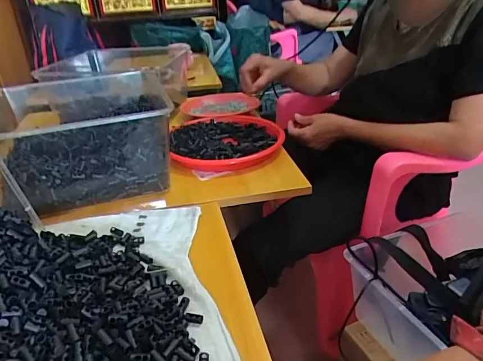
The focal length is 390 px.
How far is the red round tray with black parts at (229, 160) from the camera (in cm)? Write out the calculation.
Edge pixels: (170, 148), (284, 139)
True span: about 23.9 cm
Span in the image = sqrt((284 - 170)^2 + (148 - 139)^2) = 114 px
Distance = focal length * true span / span in the image = 390 * 23.9 / 114 = 81.8 cm
